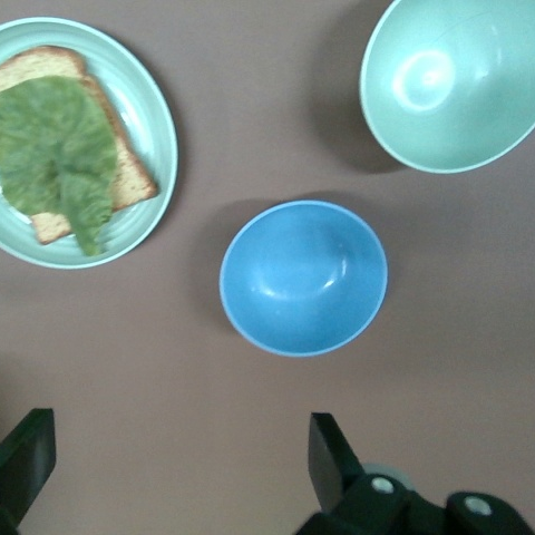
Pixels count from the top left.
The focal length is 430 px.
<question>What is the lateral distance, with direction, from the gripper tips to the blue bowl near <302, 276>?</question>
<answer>Roughly 0.094 meters to the right for the blue bowl near <302, 276>.</answer>
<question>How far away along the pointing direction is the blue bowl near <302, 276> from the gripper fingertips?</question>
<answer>About 0.231 meters, forward only.</answer>
